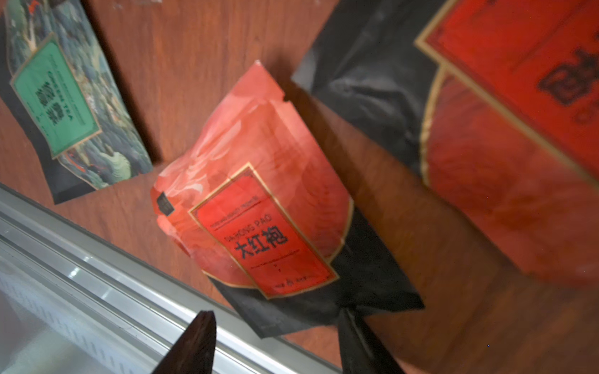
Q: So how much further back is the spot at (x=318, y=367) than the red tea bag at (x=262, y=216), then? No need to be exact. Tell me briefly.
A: by 30 millimetres
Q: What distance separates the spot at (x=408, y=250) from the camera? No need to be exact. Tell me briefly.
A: 78 millimetres or so.
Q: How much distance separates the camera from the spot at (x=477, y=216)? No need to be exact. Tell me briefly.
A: 66 millimetres.
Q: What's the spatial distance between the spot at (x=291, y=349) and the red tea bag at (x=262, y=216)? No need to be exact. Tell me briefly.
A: 70 millimetres
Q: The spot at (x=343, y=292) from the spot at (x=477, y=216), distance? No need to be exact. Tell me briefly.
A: approx 48 millimetres
